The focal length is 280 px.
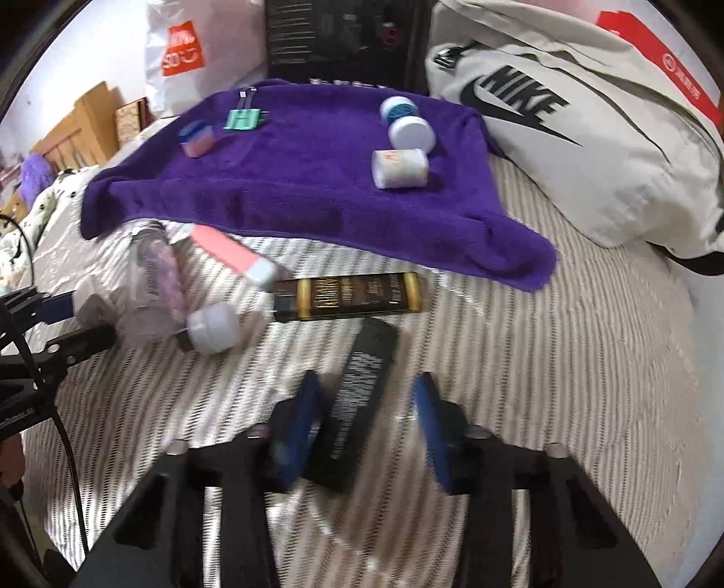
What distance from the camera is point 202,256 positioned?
0.157m

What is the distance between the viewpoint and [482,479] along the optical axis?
5.6cm

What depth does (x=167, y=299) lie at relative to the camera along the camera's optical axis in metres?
0.121

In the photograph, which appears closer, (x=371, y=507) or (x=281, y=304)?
(x=371, y=507)

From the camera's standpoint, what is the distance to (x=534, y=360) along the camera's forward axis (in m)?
0.135

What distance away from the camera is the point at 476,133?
0.196 metres

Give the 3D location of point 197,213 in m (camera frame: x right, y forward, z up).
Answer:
(-0.114, 0.153, 0.063)

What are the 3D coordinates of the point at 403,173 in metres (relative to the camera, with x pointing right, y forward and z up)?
(0.024, 0.169, 0.089)

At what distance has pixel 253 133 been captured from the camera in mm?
230

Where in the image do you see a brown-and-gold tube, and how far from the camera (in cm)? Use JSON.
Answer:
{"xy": [348, 296], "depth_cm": 13.7}

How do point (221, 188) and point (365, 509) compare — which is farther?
point (221, 188)

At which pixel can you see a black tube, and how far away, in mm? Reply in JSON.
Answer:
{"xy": [366, 370], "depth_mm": 122}

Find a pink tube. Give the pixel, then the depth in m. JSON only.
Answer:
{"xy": [231, 255], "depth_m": 0.145}

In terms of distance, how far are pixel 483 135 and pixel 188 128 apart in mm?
277

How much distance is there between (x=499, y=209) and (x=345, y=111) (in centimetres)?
21.6

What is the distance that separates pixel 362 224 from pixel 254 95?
0.274 m

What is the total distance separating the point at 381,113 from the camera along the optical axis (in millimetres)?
242

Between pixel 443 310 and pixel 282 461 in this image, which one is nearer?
pixel 282 461

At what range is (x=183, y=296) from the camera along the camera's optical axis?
14.1 centimetres

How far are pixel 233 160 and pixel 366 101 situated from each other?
0.500 ft
